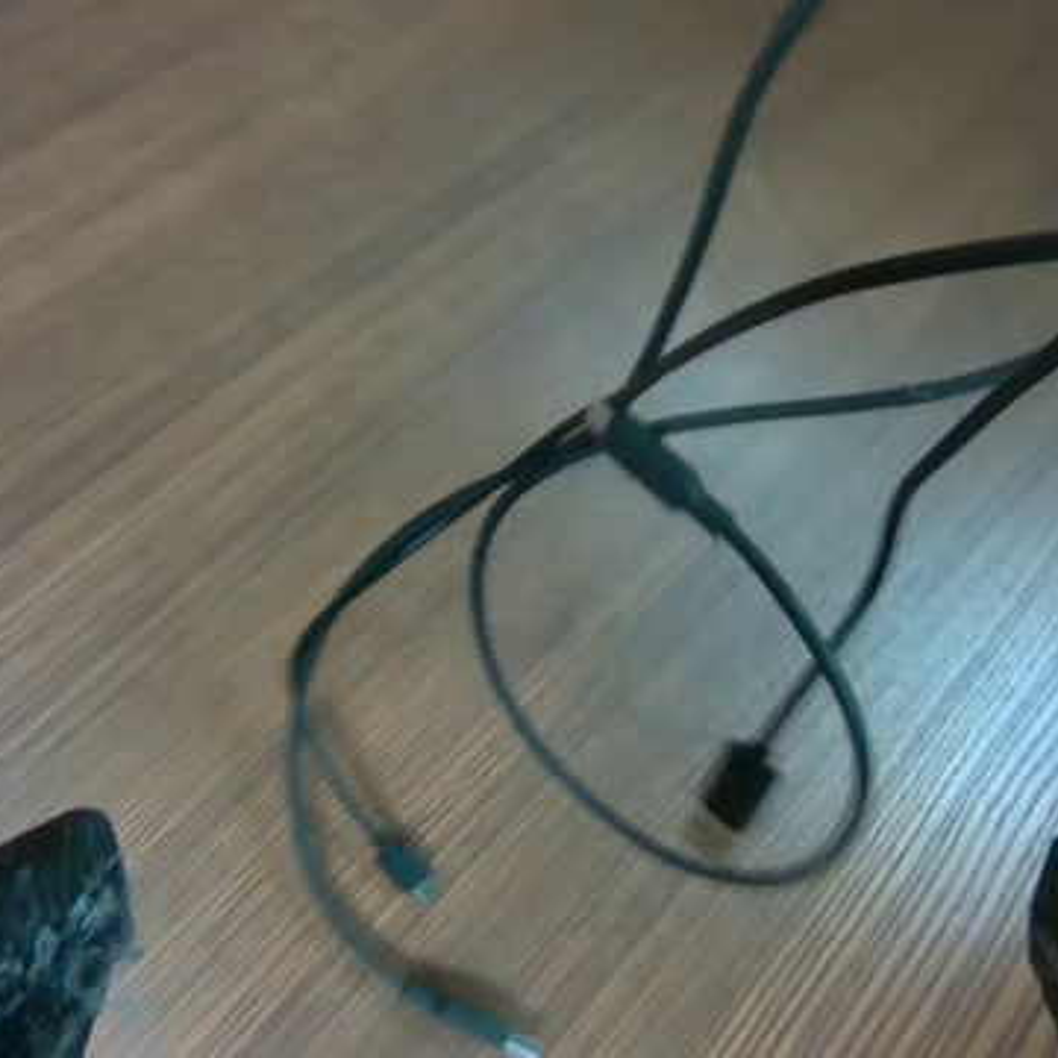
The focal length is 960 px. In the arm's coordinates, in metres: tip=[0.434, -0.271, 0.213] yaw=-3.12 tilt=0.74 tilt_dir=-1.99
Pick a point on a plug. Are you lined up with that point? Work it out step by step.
Plug: pixel (745, 777)
Where the gripper would land if it went straight down: (328, 767)
Offset right in the image ≈ 0.153 m
Offset up in the image ≈ -0.005 m
Image right, in the arm's axes = (cos(yaw), sin(yaw)) = (cos(-3.12), sin(-3.12)) = (-1.000, -0.022)
Image up, in the arm's axes = (-sin(yaw), cos(yaw)) = (0.022, -1.000)
Move = offset right * image right + offset up * image up = 0.153 * (-1.000, -0.022) + (-0.005) * (0.022, -1.000) = (-0.153, 0.002) m
New position = tip + move = (0.434, -0.271) + (-0.153, 0.002) = (0.281, -0.269) m
Distance to move = sqrt((-0.153)^2 + 0.002^2) = 0.153 m
Lined up (within 0.02 m)? 0.153 >= 0.02, so no
